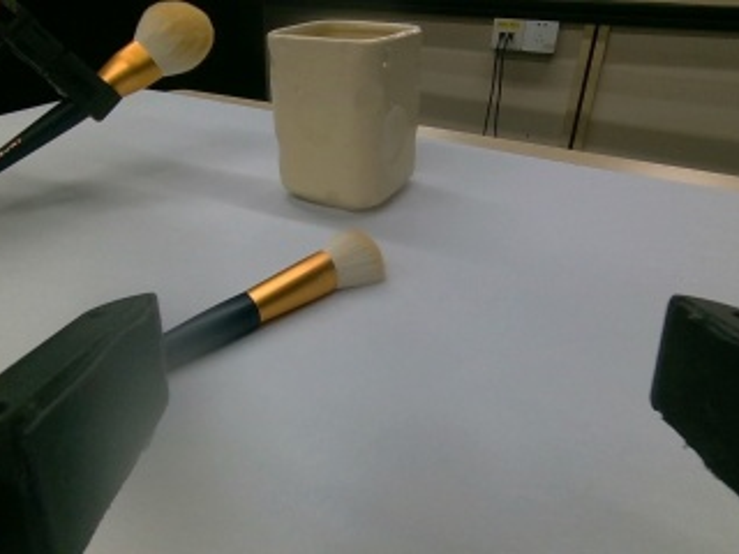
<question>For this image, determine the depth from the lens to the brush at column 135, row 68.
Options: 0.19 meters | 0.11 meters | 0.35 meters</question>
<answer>0.35 meters</answer>
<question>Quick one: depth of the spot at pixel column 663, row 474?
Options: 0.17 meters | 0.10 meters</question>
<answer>0.17 meters</answer>
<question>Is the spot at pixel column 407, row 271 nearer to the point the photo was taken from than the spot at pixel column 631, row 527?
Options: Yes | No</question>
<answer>No</answer>
